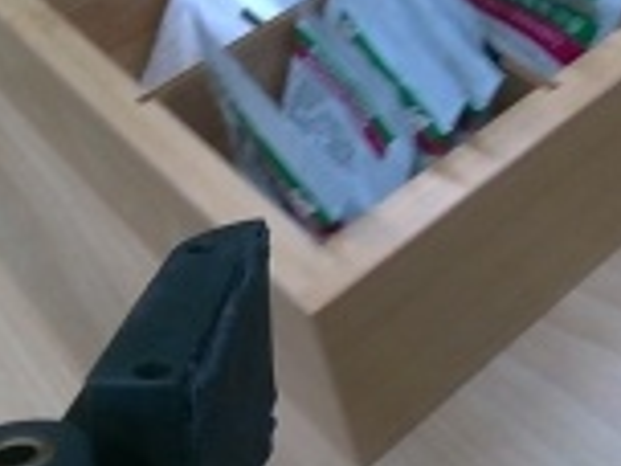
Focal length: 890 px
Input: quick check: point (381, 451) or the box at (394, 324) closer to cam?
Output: Pretty sure it's the box at (394, 324).
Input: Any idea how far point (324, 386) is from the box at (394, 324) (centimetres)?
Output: Approximately 2.2 cm.
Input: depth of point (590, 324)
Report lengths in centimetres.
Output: 24.9 cm or so.
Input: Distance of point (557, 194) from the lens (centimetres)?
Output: It's roughly 21.4 cm from the lens.
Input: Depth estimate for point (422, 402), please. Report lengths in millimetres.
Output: Somewhere near 232 mm.
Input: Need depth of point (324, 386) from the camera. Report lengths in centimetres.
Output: Depth: 20.4 cm.
